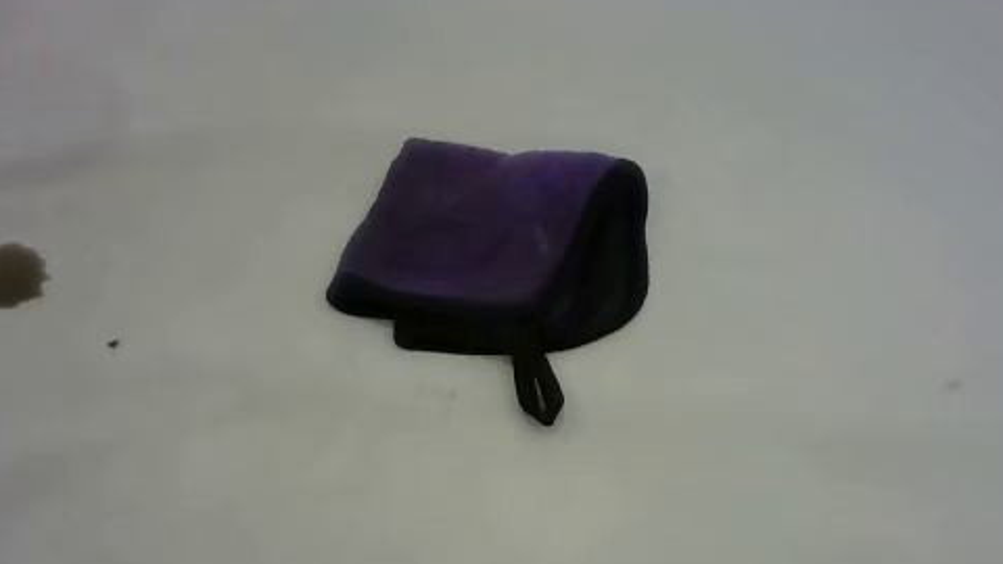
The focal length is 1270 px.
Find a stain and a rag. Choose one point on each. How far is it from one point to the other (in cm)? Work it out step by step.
Stain: at (5, 274), depth ≈ 58.4 cm
Rag: at (490, 245), depth ≈ 58.1 cm
Offset across the image ≈ 22.1 cm
Depth offset = 58.4 − 58.1 = 0.3 cm
Total distance = √(offset across the image² + depth offset²) = √(22.1² + 0.3²) = 22.1 cm
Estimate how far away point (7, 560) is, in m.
0.51
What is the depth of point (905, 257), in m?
0.59
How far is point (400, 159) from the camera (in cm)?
61.0
